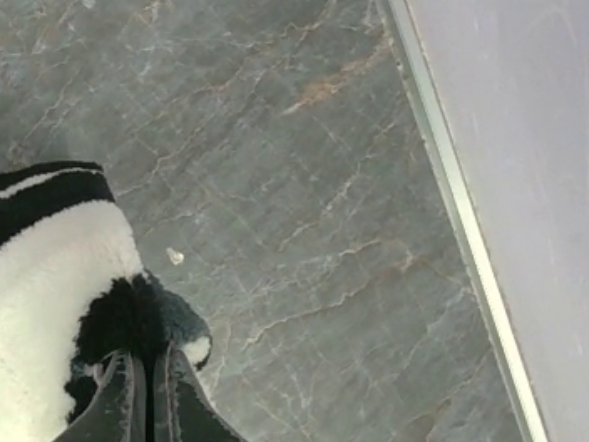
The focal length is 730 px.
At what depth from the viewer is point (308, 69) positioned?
387 mm

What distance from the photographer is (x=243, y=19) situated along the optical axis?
0.38 m

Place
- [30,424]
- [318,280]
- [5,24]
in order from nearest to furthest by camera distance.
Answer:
[30,424] < [5,24] < [318,280]

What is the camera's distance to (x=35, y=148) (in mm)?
331

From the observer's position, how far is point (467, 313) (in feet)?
1.35

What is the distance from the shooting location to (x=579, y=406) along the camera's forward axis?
0.43 metres

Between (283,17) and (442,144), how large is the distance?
0.11 meters

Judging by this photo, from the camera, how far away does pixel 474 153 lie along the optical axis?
41.9cm

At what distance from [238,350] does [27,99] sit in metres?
0.16

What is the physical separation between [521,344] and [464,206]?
8.4 cm

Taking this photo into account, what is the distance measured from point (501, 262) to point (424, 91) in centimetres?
10.3

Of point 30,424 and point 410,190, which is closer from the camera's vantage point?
point 30,424

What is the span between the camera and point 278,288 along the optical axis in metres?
0.37

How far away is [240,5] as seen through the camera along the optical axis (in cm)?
37.5

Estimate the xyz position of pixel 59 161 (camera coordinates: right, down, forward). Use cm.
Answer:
(-11.2, -2.9, 33.4)

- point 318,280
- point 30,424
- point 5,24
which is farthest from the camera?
point 318,280

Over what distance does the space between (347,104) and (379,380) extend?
146 mm

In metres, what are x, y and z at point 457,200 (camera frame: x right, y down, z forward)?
(0.086, -0.010, 0.416)

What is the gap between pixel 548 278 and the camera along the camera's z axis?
420mm

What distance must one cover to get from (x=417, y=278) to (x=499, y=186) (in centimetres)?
6.8

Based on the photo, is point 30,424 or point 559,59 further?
point 559,59

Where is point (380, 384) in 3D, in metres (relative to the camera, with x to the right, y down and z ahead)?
(0.044, 0.087, 0.391)

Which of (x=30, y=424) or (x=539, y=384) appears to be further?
(x=539, y=384)
